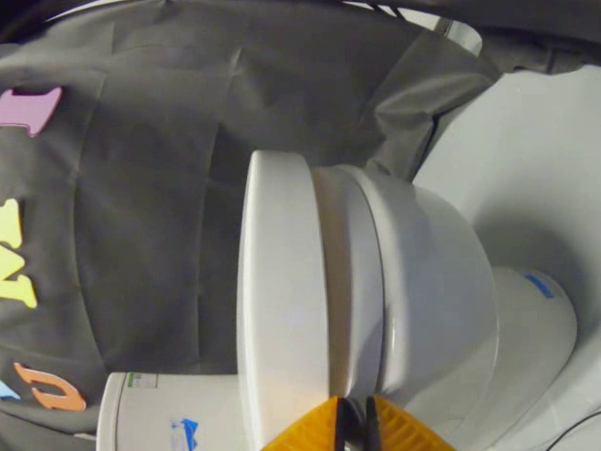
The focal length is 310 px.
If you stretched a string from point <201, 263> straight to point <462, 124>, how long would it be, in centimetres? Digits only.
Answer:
91
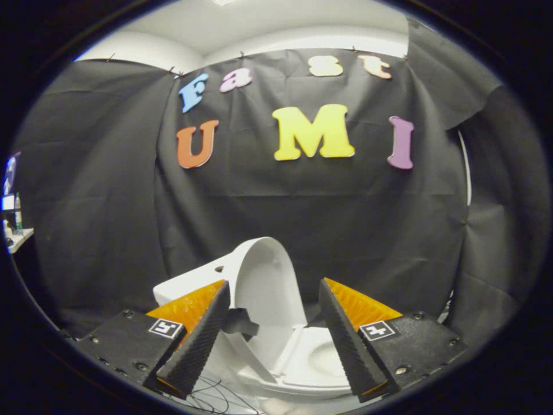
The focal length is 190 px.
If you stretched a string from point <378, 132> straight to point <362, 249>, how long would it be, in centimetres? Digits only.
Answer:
70
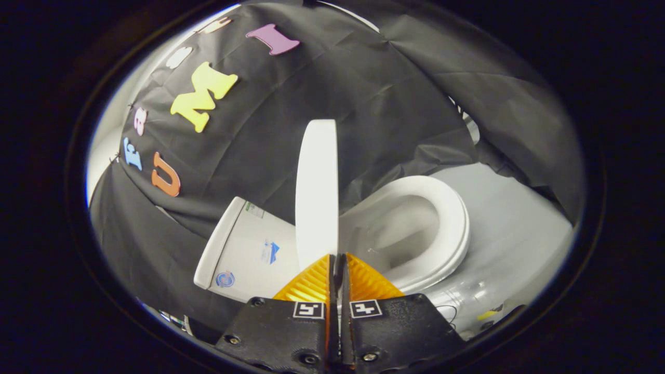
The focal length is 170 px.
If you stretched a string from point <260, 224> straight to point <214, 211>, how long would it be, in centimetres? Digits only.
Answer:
81
